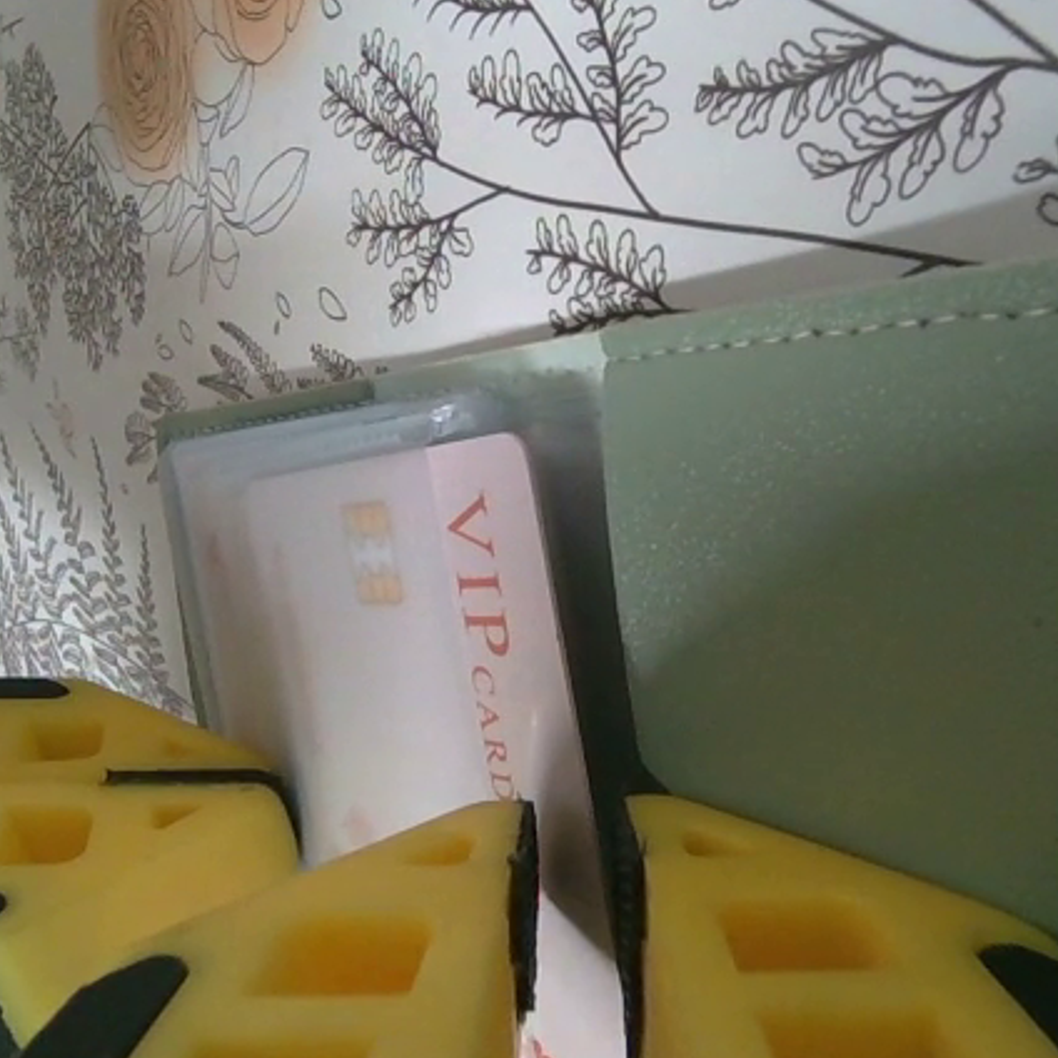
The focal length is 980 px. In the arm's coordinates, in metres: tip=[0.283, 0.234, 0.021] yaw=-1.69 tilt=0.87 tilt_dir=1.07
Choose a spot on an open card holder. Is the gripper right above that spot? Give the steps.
Open card holder: at (956, 570)
Where the gripper would land: (578, 840)
Offset right in the image ≈ 0.033 m
Offset up in the image ≈ 0.032 m
Image right, in the arm's axes = (cos(yaw), sin(yaw)) = (cos(-1.69), sin(-1.69)) = (-0.119, -0.993)
Image up, in the arm's axes = (-sin(yaw), cos(yaw)) = (0.993, -0.119)
Move = offset right × image right + offset up × image up = 0.033 × (-0.119, -0.993) + 0.032 × (0.993, -0.119) = (0.028, -0.037) m
Target = tip + move = (0.283, 0.234) + (0.028, -0.037) = (0.311, 0.197) m
Distance to move = √(0.028² + (-0.037)²) = 0.046 m
Lined up (within 0.02 m)? 0.046 ≥ 0.02, so no
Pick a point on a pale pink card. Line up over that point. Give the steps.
Pale pink card: at (410, 622)
Where the gripper would land: (578, 840)
Offset right in the image ≈ -0.025 m
Offset up in the image ≈ 0.017 m
Image right, in the arm's axes = (cos(yaw), sin(yaw)) = (cos(-1.69), sin(-1.69)) = (-0.119, -0.993)
Image up, in the arm's axes = (-sin(yaw), cos(yaw)) = (0.993, -0.119)
Move = offset right × image right + offset up × image up = -0.025 × (-0.119, -0.993) + 0.017 × (0.993, -0.119) = (0.020, 0.023) m
Target = tip + move = (0.283, 0.234) + (0.020, 0.023) = (0.303, 0.257) m
Distance to move = √(0.020² + 0.023²) = 0.030 m
Lined up to begin with (within 0.02 m)? 0.030 ≥ 0.02, so no
